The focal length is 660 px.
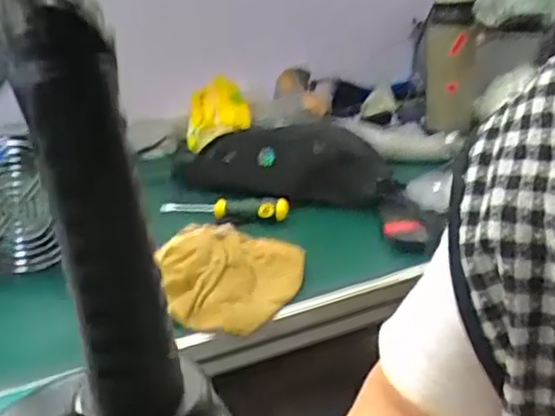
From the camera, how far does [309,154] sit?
0.827 metres

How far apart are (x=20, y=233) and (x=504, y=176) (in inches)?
20.79

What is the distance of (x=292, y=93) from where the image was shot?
110.2 cm

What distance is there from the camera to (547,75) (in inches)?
10.66

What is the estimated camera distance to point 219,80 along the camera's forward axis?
3.331 ft

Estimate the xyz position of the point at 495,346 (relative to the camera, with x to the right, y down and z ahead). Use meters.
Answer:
(0.091, 0.058, 0.282)

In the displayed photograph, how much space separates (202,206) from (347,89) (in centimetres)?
49.1

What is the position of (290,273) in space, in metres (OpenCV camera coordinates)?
(0.012, 0.062, 0.630)

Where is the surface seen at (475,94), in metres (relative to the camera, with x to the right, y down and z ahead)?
(0.297, -0.171, 1.016)

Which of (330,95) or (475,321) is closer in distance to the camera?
(475,321)

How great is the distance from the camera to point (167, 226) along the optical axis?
0.800 meters

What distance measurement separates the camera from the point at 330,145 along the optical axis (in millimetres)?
858

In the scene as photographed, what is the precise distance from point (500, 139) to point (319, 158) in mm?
544

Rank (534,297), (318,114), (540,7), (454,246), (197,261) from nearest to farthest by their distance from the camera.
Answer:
(534,297) < (454,246) < (197,261) < (540,7) < (318,114)

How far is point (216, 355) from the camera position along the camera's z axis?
0.565 m

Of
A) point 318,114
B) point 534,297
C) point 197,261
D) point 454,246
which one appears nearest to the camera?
point 534,297

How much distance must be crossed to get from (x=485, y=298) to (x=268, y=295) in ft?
1.125

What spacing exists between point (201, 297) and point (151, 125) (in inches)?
21.59

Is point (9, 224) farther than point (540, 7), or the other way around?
point (540, 7)

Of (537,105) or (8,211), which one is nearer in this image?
(537,105)

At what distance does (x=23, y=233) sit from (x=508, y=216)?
1.742ft

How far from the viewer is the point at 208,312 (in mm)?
560

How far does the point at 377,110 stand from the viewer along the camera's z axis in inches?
43.05
